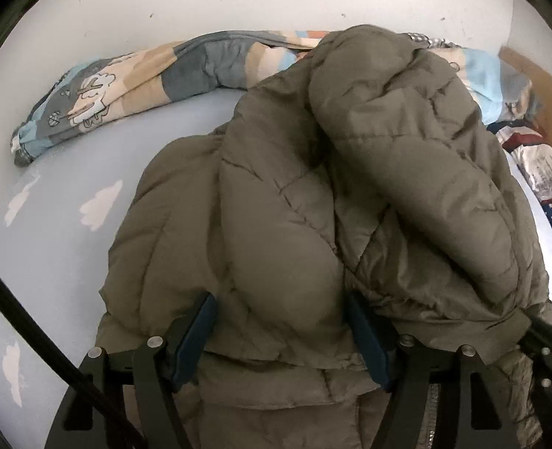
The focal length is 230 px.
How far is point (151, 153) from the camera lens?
296mm

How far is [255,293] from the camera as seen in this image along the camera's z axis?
0.316 ft

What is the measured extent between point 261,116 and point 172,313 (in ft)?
0.414

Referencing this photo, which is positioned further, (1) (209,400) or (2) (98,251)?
(2) (98,251)

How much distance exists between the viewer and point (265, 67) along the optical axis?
0.354 m

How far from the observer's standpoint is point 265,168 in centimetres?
11.7

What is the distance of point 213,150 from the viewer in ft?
0.563

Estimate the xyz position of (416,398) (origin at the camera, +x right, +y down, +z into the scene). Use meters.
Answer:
(0.039, 0.047, 0.039)

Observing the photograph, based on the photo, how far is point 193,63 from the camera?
1.153 feet

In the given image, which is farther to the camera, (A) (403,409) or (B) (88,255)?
(B) (88,255)

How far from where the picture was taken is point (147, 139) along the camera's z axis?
1.060ft

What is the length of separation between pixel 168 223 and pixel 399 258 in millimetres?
126

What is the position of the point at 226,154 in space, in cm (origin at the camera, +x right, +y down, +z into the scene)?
(-2.9, -4.2, 12.7)

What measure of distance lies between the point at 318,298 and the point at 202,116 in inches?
15.01

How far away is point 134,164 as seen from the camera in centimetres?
28.1

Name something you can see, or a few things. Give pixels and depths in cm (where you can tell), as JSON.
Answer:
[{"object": "olive quilted jacket", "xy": [356, 174]}, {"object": "patchwork quilt", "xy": [135, 82], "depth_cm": 34.0}, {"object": "wooden board", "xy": [533, 75]}]

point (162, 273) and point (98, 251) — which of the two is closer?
point (162, 273)

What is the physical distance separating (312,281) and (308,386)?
5.4 centimetres
